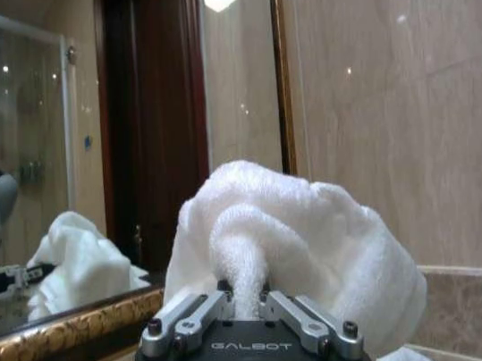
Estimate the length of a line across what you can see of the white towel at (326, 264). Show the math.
Real size ≈ 18.7 cm
Endpoints: (178, 225), (424, 290)
Size in pixels = sqrt((424 - 178)^2 + (290 - 225)^2) = 254 px
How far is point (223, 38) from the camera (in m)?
1.002
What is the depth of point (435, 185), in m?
0.571
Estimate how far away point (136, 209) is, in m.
1.559
